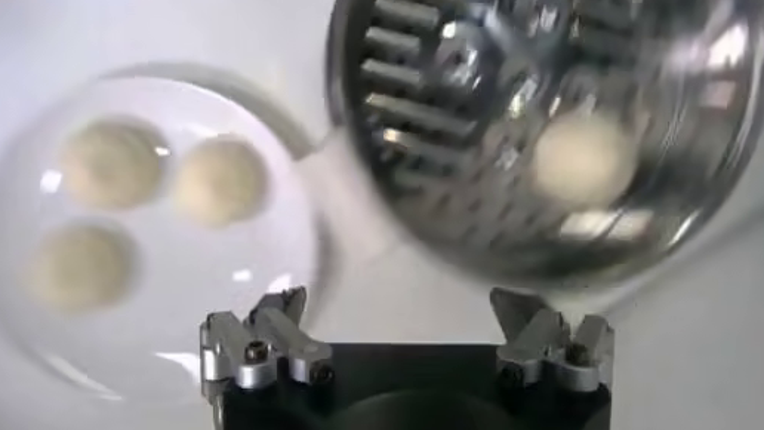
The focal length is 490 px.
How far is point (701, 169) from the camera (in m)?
0.351
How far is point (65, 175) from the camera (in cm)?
42.3
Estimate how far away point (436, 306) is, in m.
0.537
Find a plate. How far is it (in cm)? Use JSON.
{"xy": [120, 350], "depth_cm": 48.7}
